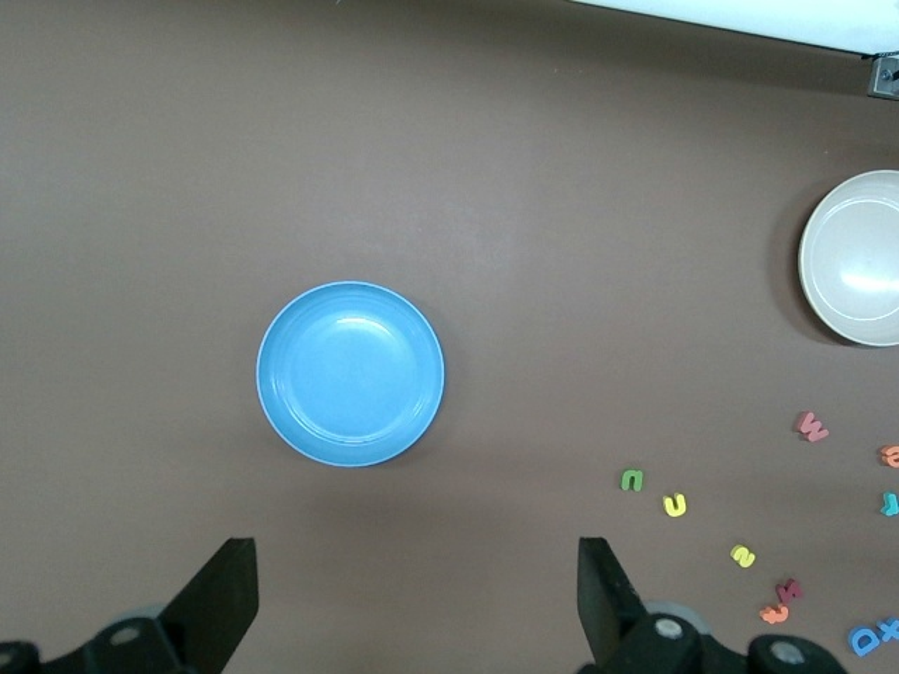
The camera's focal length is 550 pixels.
need width of the blue plate @ (351, 357)
0.197 m
At what distance from the camera does the blue plate @ (351, 357) appear?
0.596 m
